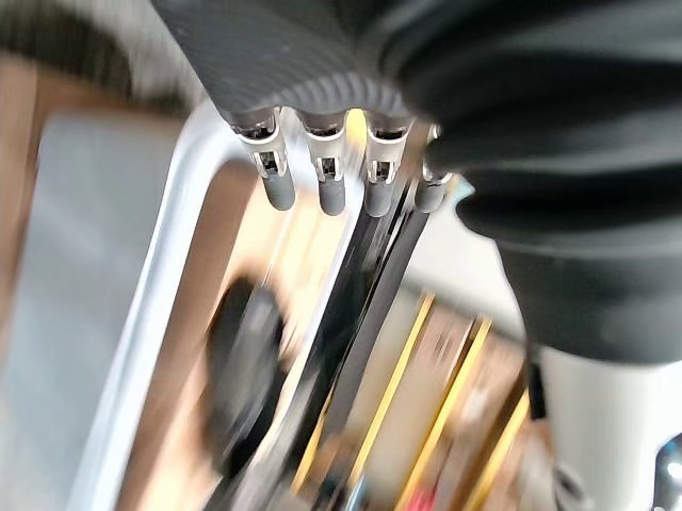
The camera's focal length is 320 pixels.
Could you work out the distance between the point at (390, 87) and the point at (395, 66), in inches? Around 0.5 in
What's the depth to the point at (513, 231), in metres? Around 0.060 m
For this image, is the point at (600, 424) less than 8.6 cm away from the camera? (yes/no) Yes
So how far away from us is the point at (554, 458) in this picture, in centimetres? Around 7.0 cm
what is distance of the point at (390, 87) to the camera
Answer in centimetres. Around 7.5 cm
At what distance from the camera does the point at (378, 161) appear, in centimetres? Around 13.7 cm
